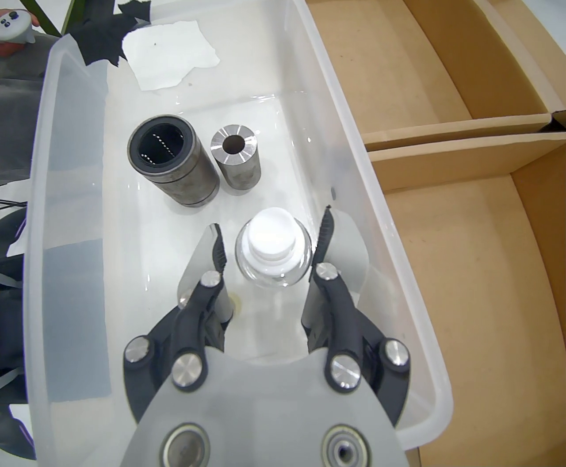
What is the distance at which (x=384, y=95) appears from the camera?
0.238 meters

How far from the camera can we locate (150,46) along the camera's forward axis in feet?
0.551

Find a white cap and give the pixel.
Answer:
(271,254)

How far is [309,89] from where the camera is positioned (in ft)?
0.526

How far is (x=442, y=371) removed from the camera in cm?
8.8

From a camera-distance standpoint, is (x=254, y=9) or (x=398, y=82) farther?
(x=398, y=82)

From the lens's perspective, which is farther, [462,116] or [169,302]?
[462,116]

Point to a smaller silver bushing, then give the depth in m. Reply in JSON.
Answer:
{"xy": [234, 156], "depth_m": 0.170}

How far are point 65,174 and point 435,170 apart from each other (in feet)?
0.944

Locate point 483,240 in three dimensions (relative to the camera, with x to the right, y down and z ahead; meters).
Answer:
(0.206, 0.015, 0.197)

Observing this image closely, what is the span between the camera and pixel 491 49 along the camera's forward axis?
19.0cm

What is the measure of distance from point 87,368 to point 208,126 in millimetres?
243

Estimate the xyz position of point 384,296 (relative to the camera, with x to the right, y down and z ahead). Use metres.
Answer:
(0.060, 0.040, 0.116)

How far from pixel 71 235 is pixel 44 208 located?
0.033m

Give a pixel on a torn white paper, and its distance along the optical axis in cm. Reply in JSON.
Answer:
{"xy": [168, 53], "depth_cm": 17.7}

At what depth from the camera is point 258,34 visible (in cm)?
17.9

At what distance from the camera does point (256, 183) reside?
219 mm

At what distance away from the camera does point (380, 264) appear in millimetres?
114

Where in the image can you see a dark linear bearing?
[172, 158]

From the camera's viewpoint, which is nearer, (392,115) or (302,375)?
(302,375)

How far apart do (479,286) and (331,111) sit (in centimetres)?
21.2
